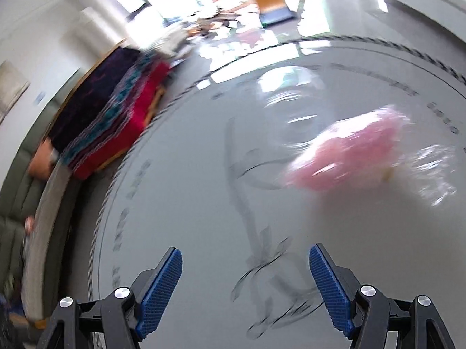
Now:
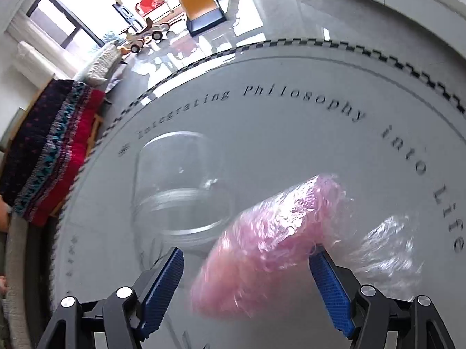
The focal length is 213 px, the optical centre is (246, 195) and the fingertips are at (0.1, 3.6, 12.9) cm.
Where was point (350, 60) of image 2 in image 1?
[405, 57]
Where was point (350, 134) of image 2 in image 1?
[405, 101]
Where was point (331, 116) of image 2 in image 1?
[387, 89]
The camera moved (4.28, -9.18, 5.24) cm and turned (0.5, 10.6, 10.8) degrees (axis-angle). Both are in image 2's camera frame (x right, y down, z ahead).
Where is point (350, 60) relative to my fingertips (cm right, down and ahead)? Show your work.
Match in image 1: (405, 57)
Lens distortion: too large to triangulate
Depth ≈ 20.3 cm
Right of the camera ≈ 13.1 cm
Down from the camera ≈ -17.0 cm
From the fingertips = (right, down, depth) - fingertips = (13.1, -17.0, 20.3) - (0.1, 3.6, 12.9) = (13.0, -20.6, 7.4) cm
Is that point where the fingertips would close? no
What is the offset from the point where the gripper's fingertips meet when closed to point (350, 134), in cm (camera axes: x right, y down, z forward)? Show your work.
Match in image 1: (405, 101)
Lens distortion: too large to triangulate
Depth ≈ 17.0 cm
Right of the camera ≈ 9.5 cm
Down from the camera ≈ -5.5 cm
From the fingertips = (right, down, depth) - fingertips = (9.5, -5.5, 17.0) - (0.1, 3.6, 12.9) = (9.4, -9.1, 4.1) cm
Is that point where the fingertips would close? no
